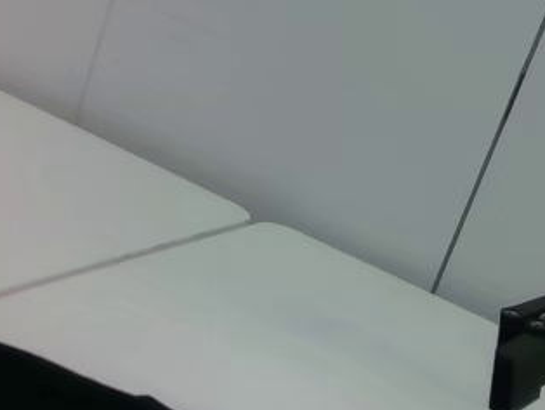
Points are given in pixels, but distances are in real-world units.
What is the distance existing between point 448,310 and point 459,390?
0.165 meters

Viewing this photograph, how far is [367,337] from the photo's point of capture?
2.455 feet

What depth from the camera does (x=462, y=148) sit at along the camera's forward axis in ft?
2.959

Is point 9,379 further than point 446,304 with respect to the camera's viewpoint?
No

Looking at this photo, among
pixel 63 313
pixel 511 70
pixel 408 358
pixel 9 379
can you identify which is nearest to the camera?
pixel 9 379

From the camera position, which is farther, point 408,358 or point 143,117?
point 143,117

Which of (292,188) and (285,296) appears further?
(292,188)

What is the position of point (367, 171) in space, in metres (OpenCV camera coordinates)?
(0.084, -0.030, 0.935)

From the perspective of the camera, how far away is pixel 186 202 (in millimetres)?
905

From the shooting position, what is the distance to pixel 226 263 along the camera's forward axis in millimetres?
795

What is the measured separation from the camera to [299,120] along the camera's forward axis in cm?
94.9

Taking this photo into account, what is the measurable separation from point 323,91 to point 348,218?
0.380 ft

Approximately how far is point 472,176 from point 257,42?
0.227m

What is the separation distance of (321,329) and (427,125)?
0.838 feet

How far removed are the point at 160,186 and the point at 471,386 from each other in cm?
33.6

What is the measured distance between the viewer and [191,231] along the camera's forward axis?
0.833 metres

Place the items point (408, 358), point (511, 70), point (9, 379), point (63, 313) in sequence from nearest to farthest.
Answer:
point (9, 379) → point (63, 313) → point (408, 358) → point (511, 70)

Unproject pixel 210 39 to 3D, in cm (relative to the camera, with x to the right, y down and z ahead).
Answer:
(-5.6, -15.1, 96.6)

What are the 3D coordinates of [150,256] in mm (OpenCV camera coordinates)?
(-87, 36, 756)

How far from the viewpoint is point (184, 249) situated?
0.793 metres

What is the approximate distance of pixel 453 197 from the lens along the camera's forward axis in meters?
0.912

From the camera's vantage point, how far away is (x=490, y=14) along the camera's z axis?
0.877 m

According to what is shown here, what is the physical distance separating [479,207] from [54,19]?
1.438ft
